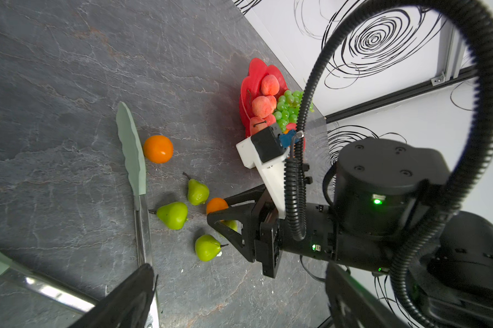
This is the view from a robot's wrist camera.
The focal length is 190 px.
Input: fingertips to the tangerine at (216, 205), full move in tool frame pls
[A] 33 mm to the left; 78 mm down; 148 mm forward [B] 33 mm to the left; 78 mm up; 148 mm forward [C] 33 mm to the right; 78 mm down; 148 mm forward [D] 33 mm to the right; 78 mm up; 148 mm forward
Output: A
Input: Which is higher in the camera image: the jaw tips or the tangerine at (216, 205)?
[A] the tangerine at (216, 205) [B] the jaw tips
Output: A
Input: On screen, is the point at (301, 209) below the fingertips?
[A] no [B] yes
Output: A
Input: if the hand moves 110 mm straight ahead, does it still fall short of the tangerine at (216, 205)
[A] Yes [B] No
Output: A
